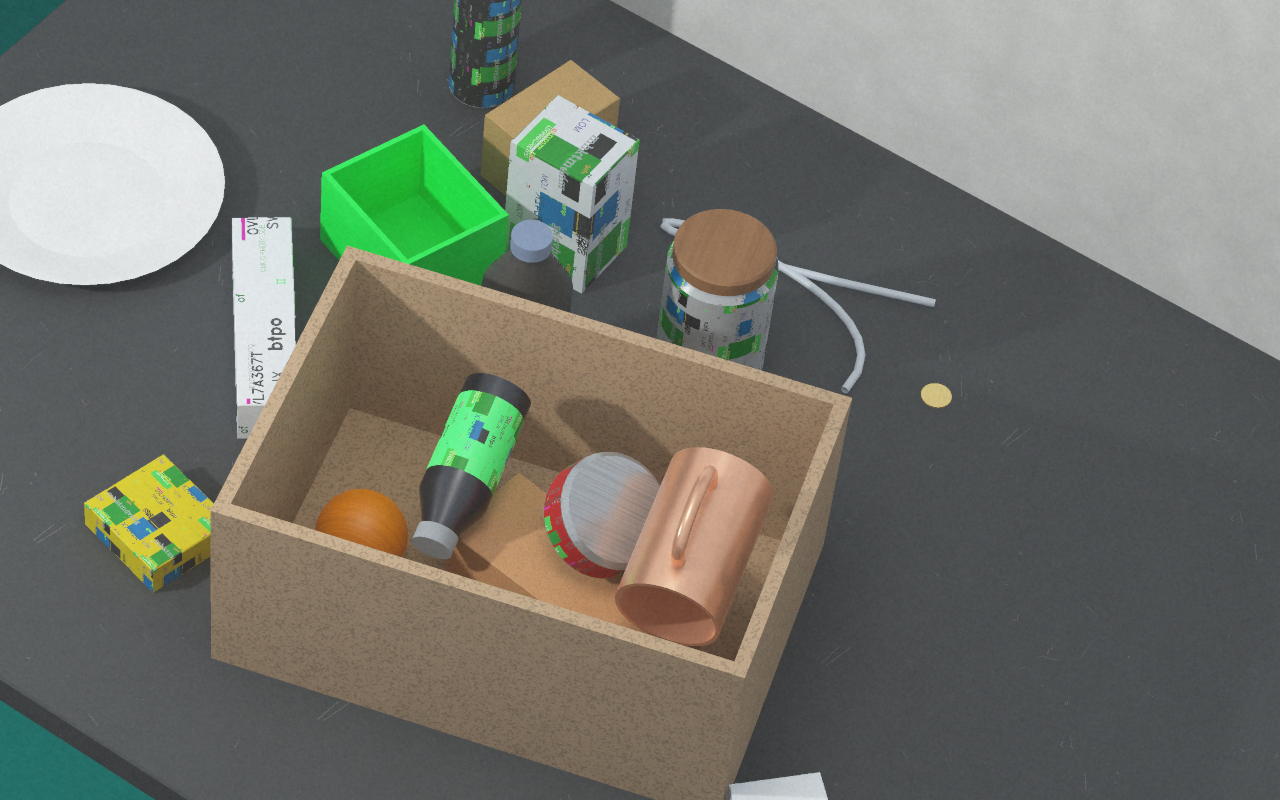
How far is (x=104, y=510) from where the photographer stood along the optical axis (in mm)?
2781

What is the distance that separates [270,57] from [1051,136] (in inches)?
25.04

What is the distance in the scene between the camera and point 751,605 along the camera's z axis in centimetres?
280.4

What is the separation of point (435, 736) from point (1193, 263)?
72.4 centimetres

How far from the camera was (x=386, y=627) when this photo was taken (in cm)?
264.3

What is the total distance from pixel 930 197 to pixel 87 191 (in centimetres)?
66.7

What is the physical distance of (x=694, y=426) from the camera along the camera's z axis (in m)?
2.780

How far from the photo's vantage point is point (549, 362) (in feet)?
9.117

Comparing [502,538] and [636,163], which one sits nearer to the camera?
[502,538]

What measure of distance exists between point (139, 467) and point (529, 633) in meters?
0.399

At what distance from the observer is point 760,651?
260.9cm

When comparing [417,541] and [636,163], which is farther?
[636,163]

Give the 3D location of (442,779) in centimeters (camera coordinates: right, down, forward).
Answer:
(-13.8, 26.5, 268.9)

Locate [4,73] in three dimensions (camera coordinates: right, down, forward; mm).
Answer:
(-509, -261, 3086)

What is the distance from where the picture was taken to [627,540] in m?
2.683

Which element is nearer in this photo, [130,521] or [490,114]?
[130,521]

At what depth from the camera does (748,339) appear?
2.880 m
